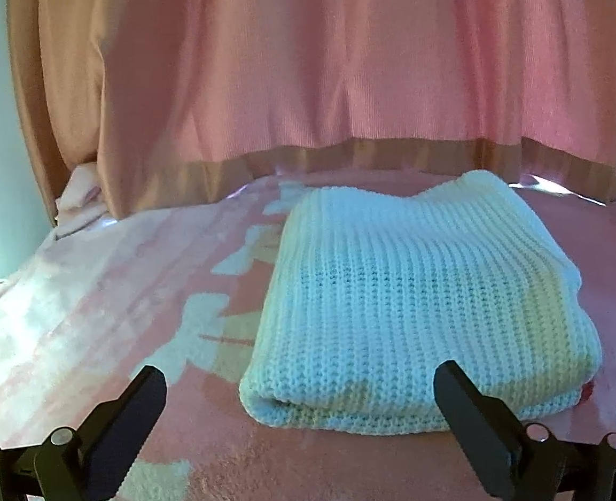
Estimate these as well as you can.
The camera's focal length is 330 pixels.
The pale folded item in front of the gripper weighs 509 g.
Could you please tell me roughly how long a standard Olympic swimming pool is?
50 metres

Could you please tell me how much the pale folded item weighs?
509 g

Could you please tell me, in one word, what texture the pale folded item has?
Ribbed

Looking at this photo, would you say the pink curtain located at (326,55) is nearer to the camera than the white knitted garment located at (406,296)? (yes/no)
No.

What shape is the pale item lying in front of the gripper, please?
It is folded into a roughly rectangular shape.

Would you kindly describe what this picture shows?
A pale, folded knitted item lies on a pink and white patterned cloth in front of a pink curtain, with two dark gripper fingers at the bottom edge.

